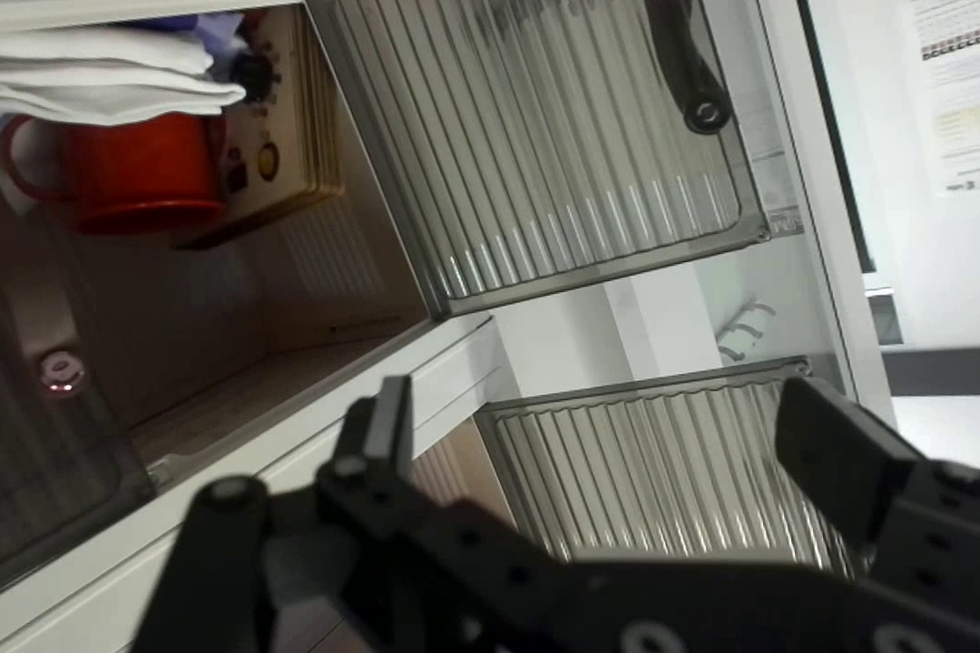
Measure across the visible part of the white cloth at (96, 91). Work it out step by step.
Physical span ≈ 3.0 cm
Endpoints: (96, 124), (97, 61)
Apparent span = √((97 - 96)² + (124 - 61)²) = 63 px
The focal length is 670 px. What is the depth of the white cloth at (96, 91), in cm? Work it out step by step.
Distance = focal length × physical span / apparent span = 670 × 3.0 / 63 = 31.9 cm
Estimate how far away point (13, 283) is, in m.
0.251
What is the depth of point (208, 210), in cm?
41.0
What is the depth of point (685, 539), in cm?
39.3
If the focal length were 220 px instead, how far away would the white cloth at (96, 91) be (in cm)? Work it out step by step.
Distance = focal length × physical span / apparent span = 220 × 3.0 / 63 = 10.5 cm
